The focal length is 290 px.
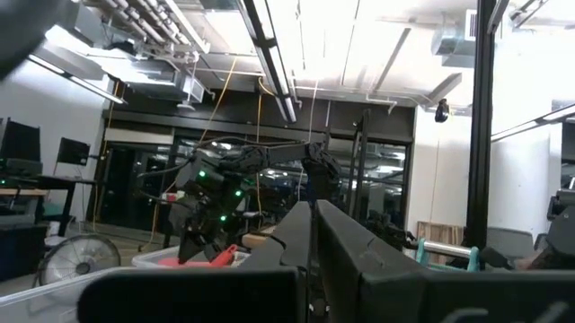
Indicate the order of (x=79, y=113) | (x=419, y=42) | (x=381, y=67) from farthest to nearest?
(x=79, y=113), (x=381, y=67), (x=419, y=42)

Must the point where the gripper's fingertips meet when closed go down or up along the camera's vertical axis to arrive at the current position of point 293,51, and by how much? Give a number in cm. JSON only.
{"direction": "up", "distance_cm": 148.6}

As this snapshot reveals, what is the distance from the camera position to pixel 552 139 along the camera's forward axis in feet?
11.735

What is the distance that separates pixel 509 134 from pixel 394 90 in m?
1.627

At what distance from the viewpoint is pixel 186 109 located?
539.9 cm

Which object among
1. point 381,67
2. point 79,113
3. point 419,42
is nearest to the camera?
point 419,42

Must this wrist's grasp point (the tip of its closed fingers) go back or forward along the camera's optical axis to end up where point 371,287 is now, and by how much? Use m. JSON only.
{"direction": "back", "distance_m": 0.054}

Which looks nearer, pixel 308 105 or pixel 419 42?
pixel 419 42

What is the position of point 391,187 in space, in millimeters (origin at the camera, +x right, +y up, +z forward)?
(1714, -386, 4889)

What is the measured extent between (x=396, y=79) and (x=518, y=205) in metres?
2.255

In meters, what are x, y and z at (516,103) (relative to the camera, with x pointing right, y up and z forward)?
(2.914, 0.779, 3.694)

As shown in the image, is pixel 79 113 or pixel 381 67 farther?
pixel 79 113

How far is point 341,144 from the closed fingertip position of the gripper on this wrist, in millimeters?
5026

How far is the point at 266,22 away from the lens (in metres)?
2.086

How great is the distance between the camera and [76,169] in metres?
4.202

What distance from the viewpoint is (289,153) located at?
2.036 feet

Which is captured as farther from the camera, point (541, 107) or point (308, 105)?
point (308, 105)

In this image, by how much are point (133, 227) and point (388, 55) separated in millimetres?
4758

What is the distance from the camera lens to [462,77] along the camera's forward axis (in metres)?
3.889

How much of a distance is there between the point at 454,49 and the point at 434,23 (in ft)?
1.162

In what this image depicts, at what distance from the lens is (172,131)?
5334mm

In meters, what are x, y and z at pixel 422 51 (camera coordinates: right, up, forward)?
(1.613, 1.365, 3.495)

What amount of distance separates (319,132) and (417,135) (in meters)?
1.630

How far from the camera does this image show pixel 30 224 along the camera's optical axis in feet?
10.254

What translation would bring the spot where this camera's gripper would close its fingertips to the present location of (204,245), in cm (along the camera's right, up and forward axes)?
(-17.2, -13.5, 44.2)

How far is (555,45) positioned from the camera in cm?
278.0

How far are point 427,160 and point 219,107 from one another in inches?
146.56
